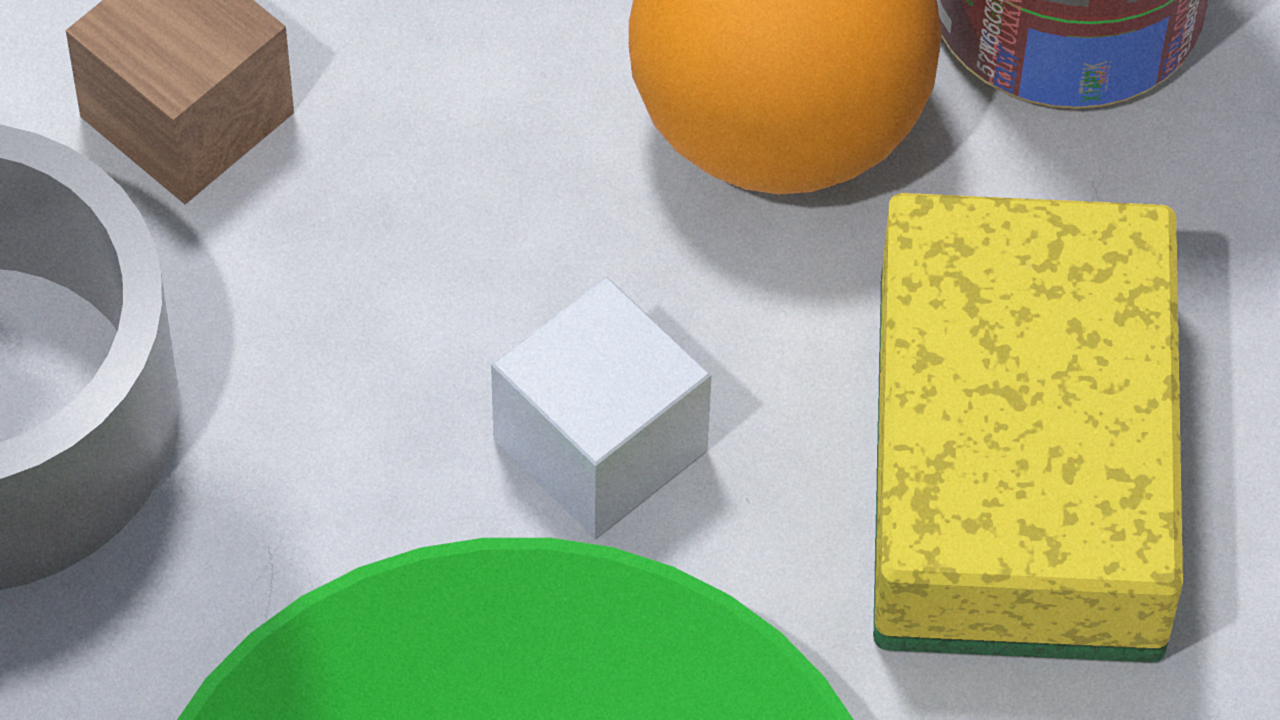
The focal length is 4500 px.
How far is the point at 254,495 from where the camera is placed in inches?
39.40

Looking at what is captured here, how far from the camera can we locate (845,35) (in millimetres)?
993

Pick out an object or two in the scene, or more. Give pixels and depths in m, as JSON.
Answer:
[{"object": "block", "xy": [181, 83], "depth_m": 1.014}, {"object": "sponge", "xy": [1028, 429], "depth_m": 0.972}]

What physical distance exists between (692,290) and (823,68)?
2.65 inches

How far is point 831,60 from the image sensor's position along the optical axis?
3.257 feet

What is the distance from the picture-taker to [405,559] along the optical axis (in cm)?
96.7

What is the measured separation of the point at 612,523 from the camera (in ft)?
3.270

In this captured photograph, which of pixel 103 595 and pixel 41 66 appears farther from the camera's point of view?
pixel 41 66

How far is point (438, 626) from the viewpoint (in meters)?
0.968

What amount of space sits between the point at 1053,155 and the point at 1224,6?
0.061 m

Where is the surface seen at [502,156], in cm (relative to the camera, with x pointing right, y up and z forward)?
(-3.2, 4.7, 104.8)

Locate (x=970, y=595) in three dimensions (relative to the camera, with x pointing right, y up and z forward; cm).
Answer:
(7.0, -5.0, 95.8)

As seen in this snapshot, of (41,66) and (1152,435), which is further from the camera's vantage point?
(41,66)

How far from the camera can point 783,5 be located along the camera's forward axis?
3.255 feet

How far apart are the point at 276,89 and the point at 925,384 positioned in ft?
0.565

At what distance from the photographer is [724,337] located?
3.357 ft

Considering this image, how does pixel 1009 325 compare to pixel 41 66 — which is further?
pixel 41 66

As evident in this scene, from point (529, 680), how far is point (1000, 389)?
120mm
